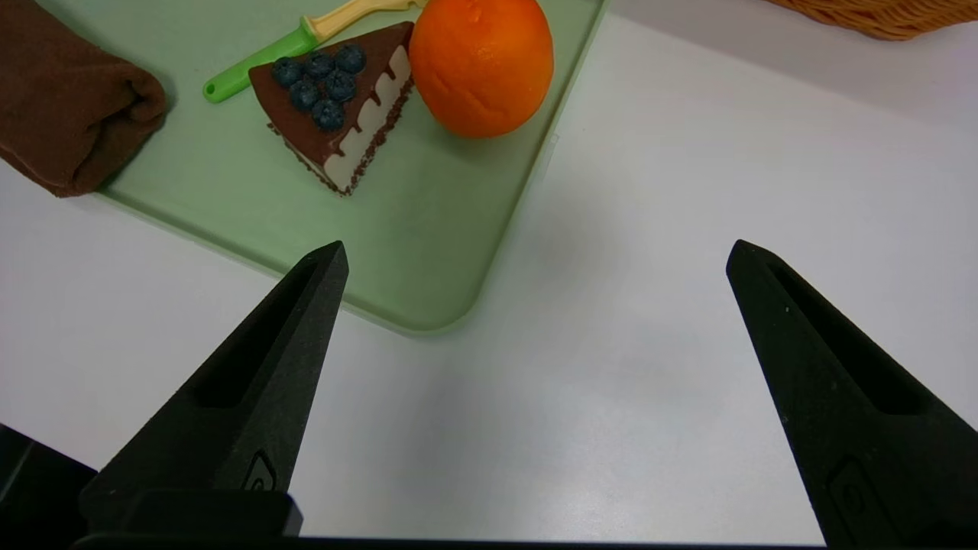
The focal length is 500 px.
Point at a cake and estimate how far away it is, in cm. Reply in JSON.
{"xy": [331, 92], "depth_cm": 24.8}
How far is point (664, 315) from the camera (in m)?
0.277
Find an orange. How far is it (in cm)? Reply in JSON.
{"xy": [480, 50], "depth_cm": 22.4}
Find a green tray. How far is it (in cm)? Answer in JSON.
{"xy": [215, 180], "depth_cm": 29.6}
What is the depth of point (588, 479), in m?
0.266
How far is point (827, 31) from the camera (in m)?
0.296
